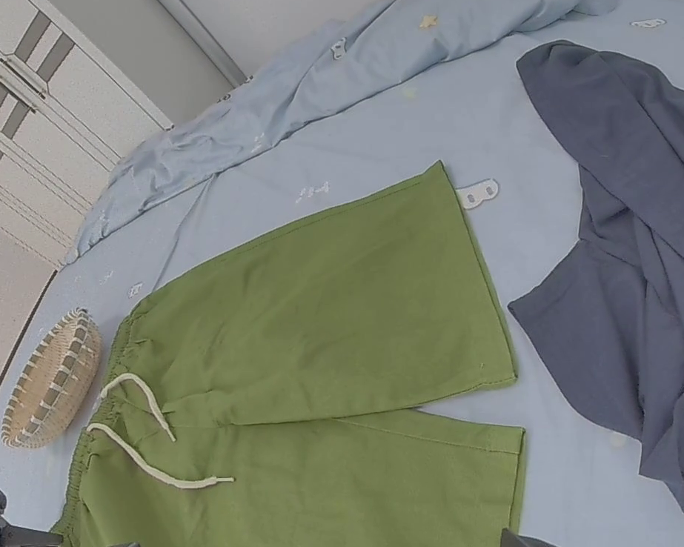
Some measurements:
| front-most of the surface at [467, 490], the surface at [316, 363] | The surface at [467, 490]. |
| the surface at [484, 115] distance from viewpoint | 45.2cm. |
| distance from camera to the surface at [496, 193] | 36.1cm. |
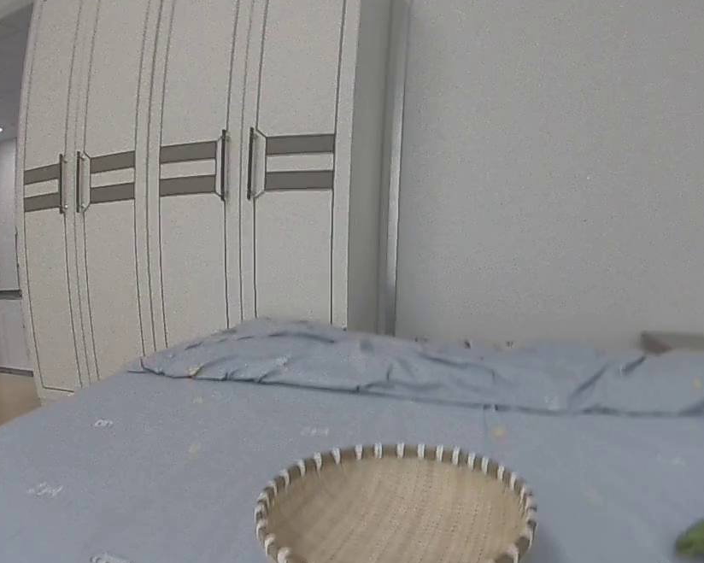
| front-most of the surface at [497, 55], the surface at [342, 237] | The surface at [342, 237]. |
| the surface at [428, 49] distance from viewpoint | 187.2cm. |
| distance from camera to the surface at [174, 187] | 163.2cm. |
